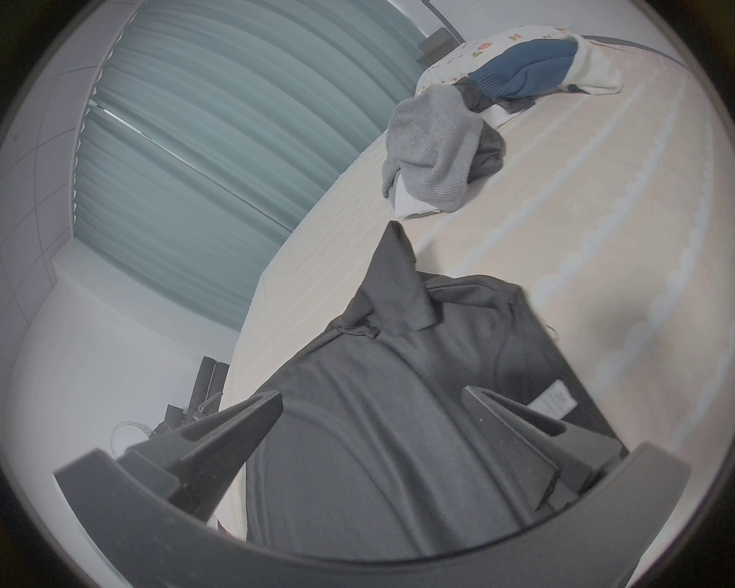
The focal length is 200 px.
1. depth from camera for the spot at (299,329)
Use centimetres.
40.4 centimetres
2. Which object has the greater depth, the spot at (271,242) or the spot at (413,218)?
the spot at (271,242)
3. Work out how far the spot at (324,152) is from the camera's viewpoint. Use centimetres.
111.3 centimetres
